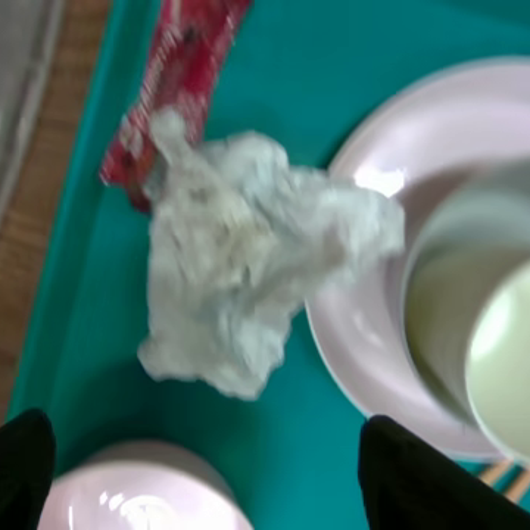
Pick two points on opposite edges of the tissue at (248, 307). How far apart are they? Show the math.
Physical size ≈ 11.3 cm
Edges: (229, 395), (284, 152)
Size in pixels = √((284 - 229)² + (395 - 152)²) = 249 px
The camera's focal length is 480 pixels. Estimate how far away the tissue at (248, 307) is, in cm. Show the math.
Depth = focal length × physical size / size in pixels = 480 × 11.3 / 249 = 21.8 cm
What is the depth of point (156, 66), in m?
0.19
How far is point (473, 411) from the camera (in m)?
0.16
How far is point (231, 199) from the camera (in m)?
0.20
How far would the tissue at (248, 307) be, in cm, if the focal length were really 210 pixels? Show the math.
Depth = focal length × physical size / size in pixels = 210 × 11.3 / 249 = 9.5 cm
